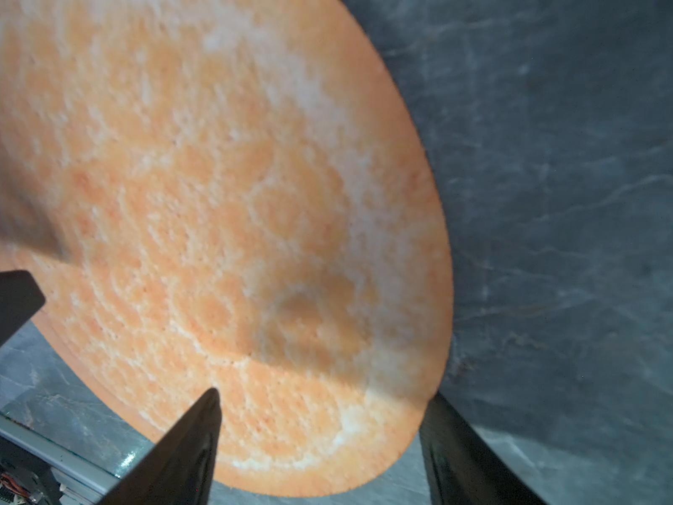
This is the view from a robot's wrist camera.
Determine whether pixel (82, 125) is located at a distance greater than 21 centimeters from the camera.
No
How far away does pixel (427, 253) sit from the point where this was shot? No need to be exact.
About 7 centimeters
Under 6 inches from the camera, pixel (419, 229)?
Yes
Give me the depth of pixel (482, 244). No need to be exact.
About 7 centimeters
